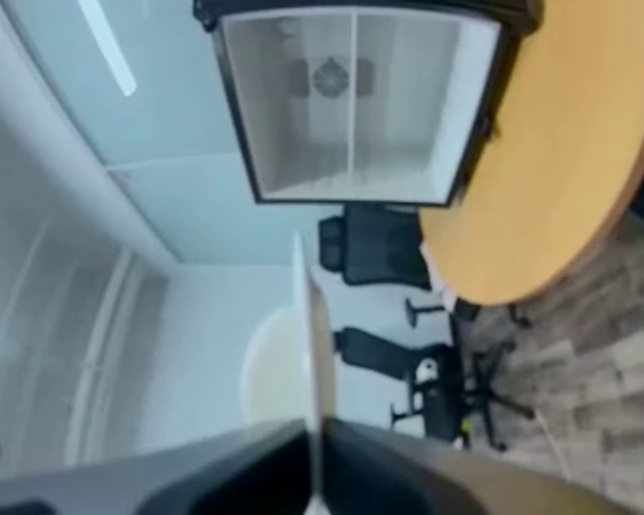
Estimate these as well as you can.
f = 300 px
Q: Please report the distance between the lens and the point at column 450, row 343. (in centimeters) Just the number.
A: 195.7
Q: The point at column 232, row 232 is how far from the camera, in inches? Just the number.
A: 76.9
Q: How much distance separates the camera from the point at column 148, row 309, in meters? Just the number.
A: 2.284
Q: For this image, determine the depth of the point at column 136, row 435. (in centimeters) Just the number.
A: 175.4
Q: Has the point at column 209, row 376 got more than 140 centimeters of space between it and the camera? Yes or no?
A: yes
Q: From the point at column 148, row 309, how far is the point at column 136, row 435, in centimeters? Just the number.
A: 103.1
